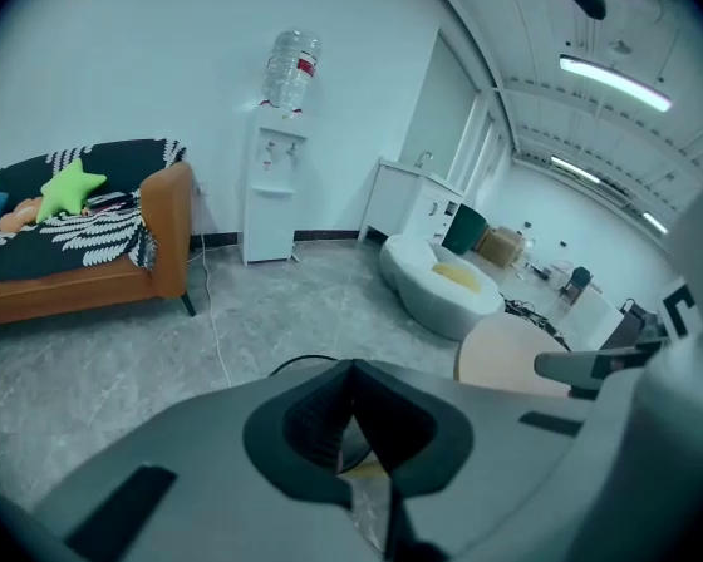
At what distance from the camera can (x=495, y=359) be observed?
0.254 m

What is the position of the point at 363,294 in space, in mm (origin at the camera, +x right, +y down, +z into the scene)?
(69, 77, 1097)

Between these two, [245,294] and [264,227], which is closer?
[245,294]

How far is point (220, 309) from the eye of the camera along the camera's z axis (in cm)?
70.6

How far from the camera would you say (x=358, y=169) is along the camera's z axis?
4.530 ft

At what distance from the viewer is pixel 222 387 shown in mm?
471

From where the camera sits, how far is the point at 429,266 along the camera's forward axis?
122.0cm

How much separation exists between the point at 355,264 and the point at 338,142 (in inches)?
35.39

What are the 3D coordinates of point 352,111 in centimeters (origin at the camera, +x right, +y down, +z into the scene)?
(0.6, -118.9, 103.6)

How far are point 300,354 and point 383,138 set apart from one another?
1.659 m

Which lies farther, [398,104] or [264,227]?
[398,104]

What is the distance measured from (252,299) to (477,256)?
11.162 ft

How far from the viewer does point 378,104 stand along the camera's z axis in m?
1.096

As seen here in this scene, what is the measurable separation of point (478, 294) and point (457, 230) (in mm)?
1704

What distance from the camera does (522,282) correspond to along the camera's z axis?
2.564 meters

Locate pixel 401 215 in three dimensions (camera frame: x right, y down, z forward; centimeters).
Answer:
(39.6, -52.4, 142.6)

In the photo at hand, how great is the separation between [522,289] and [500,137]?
3258mm

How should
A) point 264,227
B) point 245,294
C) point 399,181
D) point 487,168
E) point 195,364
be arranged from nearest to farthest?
point 195,364 → point 245,294 → point 264,227 → point 399,181 → point 487,168

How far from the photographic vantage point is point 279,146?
73.7 centimetres

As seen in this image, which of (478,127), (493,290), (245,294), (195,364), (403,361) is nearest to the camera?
(195,364)

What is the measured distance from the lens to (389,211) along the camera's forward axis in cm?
149.5

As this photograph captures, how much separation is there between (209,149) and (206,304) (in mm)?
807

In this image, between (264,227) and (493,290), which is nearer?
(264,227)
